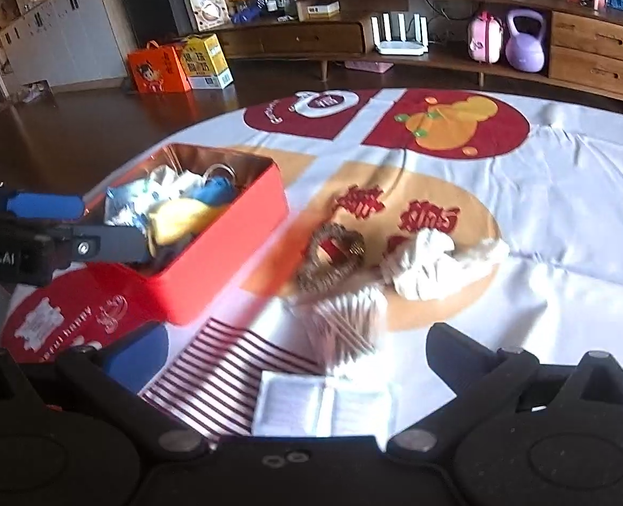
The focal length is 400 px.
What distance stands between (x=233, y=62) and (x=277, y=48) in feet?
1.616

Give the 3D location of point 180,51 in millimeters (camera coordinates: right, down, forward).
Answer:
(-767, -1176, 2045)

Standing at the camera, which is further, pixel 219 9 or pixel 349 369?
pixel 219 9

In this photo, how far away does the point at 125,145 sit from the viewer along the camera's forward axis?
1.865 metres

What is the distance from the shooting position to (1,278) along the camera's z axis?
0.127 m

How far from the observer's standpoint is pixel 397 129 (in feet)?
1.739

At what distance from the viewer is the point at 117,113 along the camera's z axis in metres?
2.273

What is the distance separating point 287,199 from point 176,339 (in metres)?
0.204

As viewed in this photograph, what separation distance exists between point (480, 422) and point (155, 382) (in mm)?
297

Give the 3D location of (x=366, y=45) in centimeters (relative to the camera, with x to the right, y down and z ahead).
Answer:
(26.8, -98.0, 170.4)

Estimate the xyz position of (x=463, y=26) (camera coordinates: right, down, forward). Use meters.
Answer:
(0.755, -1.094, 1.626)

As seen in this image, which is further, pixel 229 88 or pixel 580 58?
pixel 229 88

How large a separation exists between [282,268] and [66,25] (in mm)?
3549

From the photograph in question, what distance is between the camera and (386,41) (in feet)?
5.692

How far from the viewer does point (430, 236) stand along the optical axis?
1.003 feet

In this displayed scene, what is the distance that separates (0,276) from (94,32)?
3281 millimetres

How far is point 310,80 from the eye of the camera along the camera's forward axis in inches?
77.87

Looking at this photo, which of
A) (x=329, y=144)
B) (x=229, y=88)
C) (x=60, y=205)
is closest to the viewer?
(x=60, y=205)

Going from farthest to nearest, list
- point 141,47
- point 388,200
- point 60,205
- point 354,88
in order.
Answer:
point 141,47 → point 354,88 → point 388,200 → point 60,205

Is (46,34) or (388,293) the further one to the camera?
(46,34)

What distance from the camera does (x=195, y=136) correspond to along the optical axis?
0.622m

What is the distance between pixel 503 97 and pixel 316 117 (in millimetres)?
315

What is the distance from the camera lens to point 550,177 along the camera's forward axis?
408 mm
